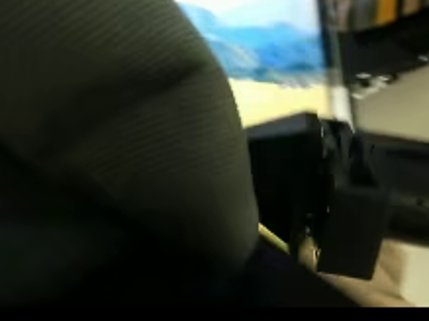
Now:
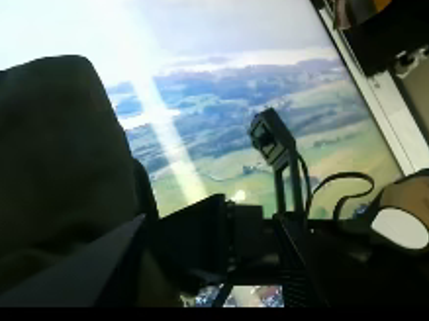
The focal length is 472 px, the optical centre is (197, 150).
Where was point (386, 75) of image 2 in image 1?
[344, 91]
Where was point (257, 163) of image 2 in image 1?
hidden
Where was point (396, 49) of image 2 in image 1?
[362, 70]
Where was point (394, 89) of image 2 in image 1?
[347, 106]
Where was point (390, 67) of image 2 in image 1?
[350, 85]
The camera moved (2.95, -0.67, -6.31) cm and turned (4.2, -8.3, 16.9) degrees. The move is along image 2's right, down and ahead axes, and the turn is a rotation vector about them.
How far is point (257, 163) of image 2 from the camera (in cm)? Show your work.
Same point in image 1: hidden, so can't triangulate
Depth by eye ≈ 61.3 cm
